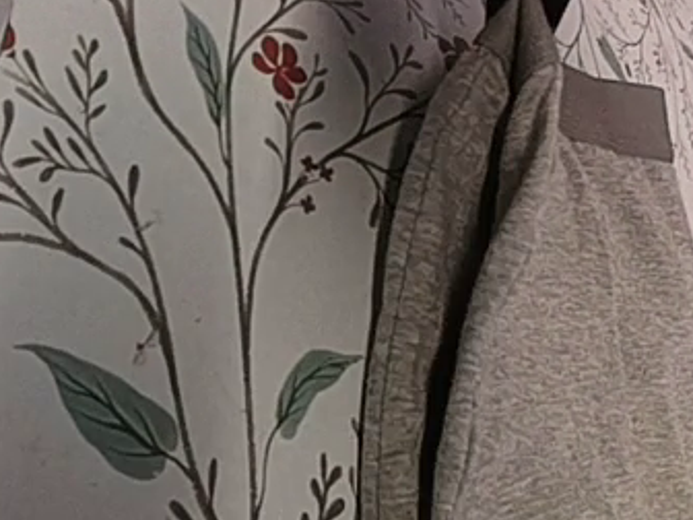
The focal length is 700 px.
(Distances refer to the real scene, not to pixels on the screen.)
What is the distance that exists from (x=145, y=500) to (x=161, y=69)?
89 millimetres

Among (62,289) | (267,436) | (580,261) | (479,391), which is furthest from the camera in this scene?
(580,261)

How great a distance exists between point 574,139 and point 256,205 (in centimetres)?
13.9

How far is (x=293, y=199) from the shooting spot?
159mm

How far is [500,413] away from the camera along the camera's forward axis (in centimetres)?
17.6

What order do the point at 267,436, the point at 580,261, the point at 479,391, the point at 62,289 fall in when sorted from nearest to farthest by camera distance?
1. the point at 62,289
2. the point at 267,436
3. the point at 479,391
4. the point at 580,261

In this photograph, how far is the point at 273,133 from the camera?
6.30 inches

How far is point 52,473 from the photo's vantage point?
0.354 ft

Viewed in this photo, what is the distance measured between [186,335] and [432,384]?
0.057 meters

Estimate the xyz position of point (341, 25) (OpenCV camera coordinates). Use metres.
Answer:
(0.000, -0.064, 0.187)

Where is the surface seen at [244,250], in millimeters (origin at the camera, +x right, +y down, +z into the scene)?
(-21, -2, 146)

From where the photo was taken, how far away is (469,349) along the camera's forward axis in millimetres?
154

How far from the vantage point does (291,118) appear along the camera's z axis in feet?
0.542

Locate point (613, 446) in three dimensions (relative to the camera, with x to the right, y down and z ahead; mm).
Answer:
(86, 58, 209)

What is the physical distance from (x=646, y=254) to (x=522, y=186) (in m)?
0.109

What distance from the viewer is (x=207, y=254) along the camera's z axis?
140mm

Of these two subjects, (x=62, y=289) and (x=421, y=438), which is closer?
(x=62, y=289)

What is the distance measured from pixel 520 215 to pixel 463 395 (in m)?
0.044

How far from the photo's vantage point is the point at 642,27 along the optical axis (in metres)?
0.367

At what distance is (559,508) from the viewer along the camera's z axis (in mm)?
184

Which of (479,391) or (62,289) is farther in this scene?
(479,391)

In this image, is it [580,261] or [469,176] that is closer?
[469,176]
